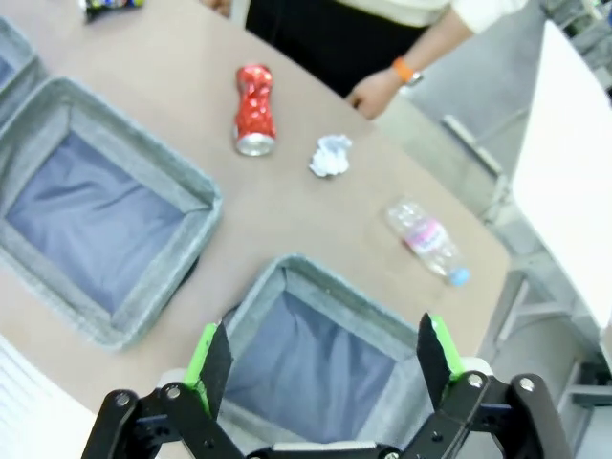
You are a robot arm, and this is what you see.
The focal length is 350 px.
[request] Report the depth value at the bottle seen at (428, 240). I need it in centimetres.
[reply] 49.4 centimetres from the camera.
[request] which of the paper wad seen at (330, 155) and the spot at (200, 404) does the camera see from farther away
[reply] It's the paper wad seen at (330, 155).
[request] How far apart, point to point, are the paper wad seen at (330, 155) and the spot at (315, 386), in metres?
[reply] approx 0.322 metres
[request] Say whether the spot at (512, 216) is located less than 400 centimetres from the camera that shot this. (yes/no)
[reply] yes
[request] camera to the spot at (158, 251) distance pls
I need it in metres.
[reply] The spot at (158, 251) sits about 0.405 metres away.
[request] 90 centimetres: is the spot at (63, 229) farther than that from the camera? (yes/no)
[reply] no
